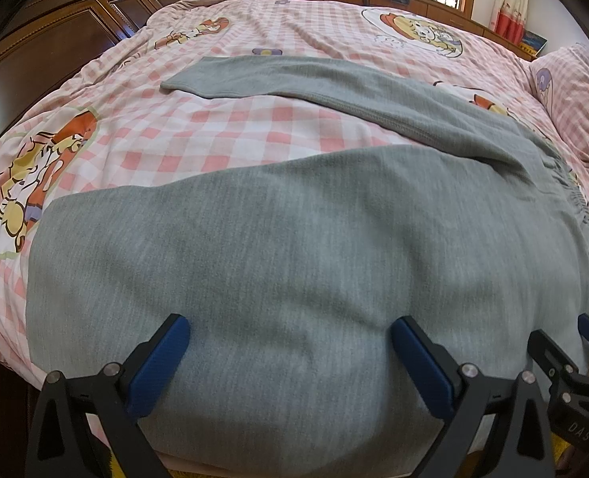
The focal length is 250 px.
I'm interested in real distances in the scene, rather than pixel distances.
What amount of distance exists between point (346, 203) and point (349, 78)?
0.192m

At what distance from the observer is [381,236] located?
11.3 centimetres

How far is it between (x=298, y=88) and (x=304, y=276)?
0.198 metres

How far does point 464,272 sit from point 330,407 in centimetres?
9.1

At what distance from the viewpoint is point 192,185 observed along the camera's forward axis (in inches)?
5.05

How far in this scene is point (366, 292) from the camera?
100 mm

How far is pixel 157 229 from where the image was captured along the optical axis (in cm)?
11.4

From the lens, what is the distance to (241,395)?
0.079 metres

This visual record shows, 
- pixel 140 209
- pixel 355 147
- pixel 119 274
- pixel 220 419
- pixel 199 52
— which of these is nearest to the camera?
pixel 220 419

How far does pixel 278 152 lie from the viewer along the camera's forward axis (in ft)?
0.487

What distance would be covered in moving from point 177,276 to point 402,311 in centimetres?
10.3

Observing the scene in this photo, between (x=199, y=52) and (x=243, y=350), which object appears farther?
(x=199, y=52)

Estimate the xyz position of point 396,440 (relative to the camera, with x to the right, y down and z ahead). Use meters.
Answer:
(0.044, 0.084, 0.069)

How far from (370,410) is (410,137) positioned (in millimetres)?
186

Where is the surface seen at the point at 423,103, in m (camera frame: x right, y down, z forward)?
(0.129, -0.137, 0.193)

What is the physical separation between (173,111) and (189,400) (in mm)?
232

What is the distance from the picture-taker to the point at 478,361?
0.261 ft

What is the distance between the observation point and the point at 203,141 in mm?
155

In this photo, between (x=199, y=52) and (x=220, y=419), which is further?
(x=199, y=52)

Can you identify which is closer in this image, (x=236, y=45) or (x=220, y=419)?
(x=220, y=419)

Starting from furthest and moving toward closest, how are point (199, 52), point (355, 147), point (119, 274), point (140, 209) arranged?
1. point (199, 52)
2. point (355, 147)
3. point (140, 209)
4. point (119, 274)

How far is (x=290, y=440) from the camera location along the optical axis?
0.234 ft

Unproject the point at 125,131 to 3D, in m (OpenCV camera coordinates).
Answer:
(-0.155, -0.101, 0.170)
